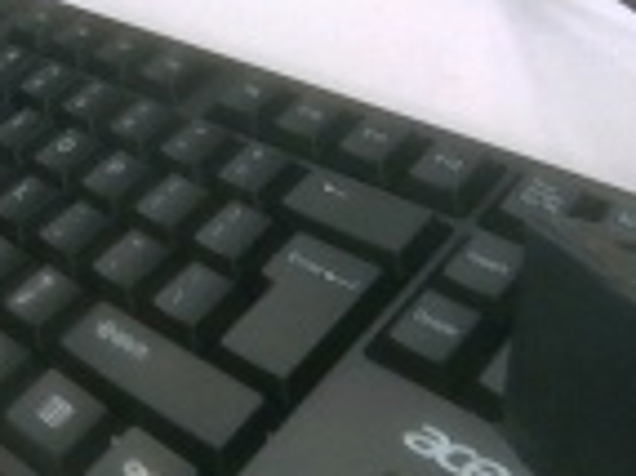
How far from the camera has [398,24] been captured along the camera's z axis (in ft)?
1.01

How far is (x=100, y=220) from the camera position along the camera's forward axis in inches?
8.74

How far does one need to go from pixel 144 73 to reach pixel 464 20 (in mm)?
103

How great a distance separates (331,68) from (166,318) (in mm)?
120

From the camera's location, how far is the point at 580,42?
11.47 inches

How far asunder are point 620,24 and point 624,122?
0.05 metres

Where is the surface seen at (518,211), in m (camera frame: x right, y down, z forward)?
(0.040, -0.006, 0.211)

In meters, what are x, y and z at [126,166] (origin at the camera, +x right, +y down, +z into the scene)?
(-0.047, -0.018, 0.235)

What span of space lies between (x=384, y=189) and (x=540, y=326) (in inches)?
5.14

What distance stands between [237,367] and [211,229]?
0.04 metres

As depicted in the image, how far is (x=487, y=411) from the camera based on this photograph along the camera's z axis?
0.18 m

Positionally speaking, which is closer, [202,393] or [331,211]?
[202,393]

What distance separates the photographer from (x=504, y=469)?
17.4 cm

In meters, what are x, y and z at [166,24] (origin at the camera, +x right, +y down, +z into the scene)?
(-0.052, -0.073, 0.324)

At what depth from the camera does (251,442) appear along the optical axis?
18.1 centimetres

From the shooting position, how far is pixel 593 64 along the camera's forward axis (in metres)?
0.28

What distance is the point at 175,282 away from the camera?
0.21m

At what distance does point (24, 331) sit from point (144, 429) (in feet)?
0.12

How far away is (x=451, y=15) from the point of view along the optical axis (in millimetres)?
309
